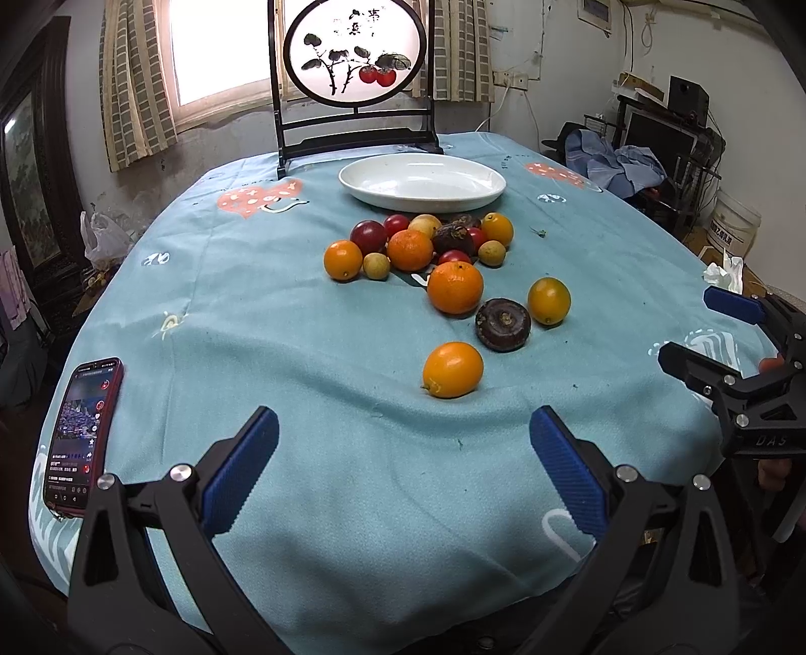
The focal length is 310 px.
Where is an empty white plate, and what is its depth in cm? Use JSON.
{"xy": [422, 182], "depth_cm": 48.1}
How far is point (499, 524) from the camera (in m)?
0.12
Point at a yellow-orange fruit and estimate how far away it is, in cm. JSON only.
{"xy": [549, 301], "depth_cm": 22.6}
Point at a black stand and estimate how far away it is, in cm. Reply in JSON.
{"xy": [355, 61], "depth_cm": 47.7}
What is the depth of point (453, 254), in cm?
27.8
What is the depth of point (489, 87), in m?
0.95
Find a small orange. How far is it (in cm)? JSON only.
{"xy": [452, 369], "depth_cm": 18.2}
